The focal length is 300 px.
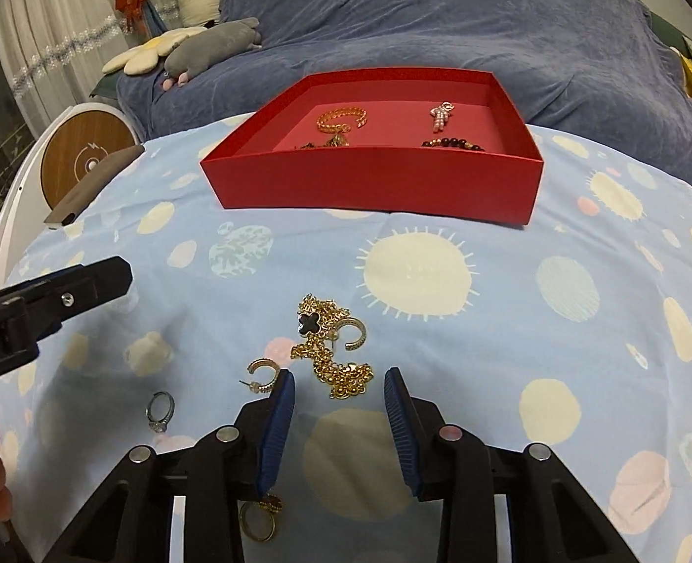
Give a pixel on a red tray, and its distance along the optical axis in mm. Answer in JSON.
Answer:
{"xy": [377, 183], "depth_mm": 185}

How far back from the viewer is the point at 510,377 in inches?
4.83

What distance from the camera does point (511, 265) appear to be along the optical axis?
16.2 cm

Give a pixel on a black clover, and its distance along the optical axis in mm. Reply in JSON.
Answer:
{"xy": [309, 324], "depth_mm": 157}

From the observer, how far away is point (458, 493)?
0.052 meters

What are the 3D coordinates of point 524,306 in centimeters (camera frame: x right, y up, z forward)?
(9.7, -1.2, 14.4)

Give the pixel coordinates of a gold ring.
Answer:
[258, 519]

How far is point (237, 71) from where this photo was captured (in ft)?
2.469

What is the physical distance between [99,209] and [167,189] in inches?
5.94

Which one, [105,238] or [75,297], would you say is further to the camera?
[105,238]

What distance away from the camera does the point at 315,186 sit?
0.199 m

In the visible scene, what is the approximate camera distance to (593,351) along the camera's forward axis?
120 mm

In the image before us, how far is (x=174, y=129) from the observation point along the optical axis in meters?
0.897

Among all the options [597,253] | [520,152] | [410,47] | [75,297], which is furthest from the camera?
[410,47]

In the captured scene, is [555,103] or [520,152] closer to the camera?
[520,152]

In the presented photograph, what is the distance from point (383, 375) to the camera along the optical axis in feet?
0.442

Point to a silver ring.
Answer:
[161,410]

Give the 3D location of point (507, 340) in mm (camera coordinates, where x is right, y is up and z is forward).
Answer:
(81, -28, 135)

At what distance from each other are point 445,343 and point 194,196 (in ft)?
0.847

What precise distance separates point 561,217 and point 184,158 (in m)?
0.421

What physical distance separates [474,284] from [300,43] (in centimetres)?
115.4
